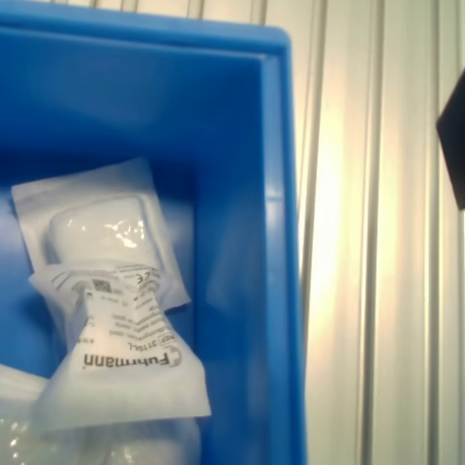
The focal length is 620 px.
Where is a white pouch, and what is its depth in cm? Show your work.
Location: (97, 215)
Opposite edges: (33, 265), (166, 224)
Apparent span = sqrt((166 - 33)^2 + (265 - 224)^2) = 139 px
Real span ≈ 7.1 cm
Distance = focal length * real span / apparent span = 620 * 7.1 / 139 = 31.7 cm
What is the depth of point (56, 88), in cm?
26.0
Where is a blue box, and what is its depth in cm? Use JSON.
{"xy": [68, 89], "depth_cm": 26.1}
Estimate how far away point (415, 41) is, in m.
0.41
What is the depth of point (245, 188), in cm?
25.2
